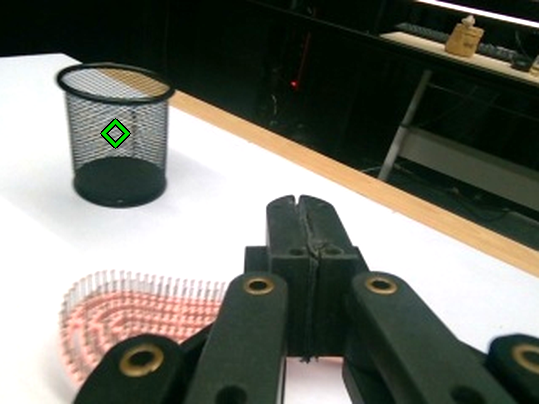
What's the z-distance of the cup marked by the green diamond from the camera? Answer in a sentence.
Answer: The depth of the cup marked by the green diamond is 11.1 inches.
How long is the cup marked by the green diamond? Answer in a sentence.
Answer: The real-world length of the cup marked by the green diamond comes to approximately 4.9 inches.
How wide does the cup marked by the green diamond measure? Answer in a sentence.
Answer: The cup marked by the green diamond is approximately 3.0 inches in width.
